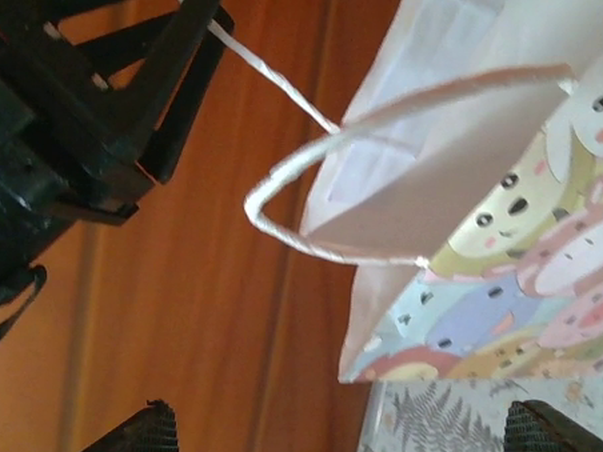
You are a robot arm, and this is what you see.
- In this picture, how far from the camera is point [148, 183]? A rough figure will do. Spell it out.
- twenty-one centimetres
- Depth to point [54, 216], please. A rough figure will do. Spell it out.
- eighteen centimetres
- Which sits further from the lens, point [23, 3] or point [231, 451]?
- point [231, 451]
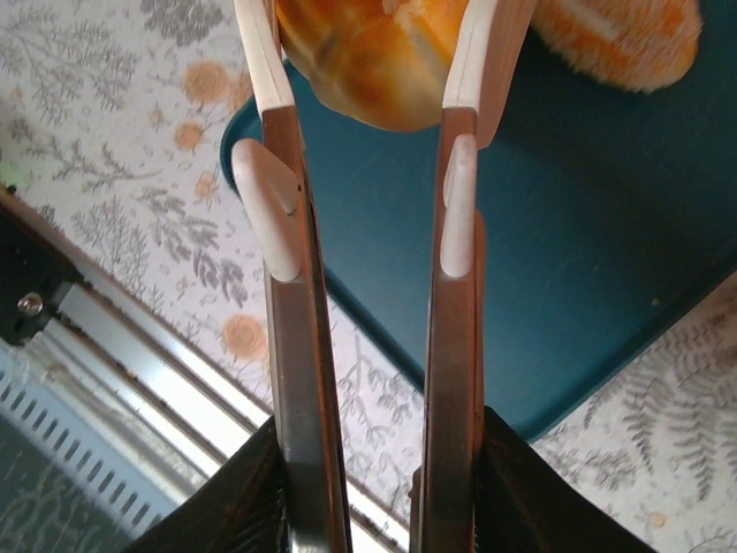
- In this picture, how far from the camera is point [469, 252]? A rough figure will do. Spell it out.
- eight centimetres
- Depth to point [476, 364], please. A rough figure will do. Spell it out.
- eight centimetres
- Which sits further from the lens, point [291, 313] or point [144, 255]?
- point [144, 255]
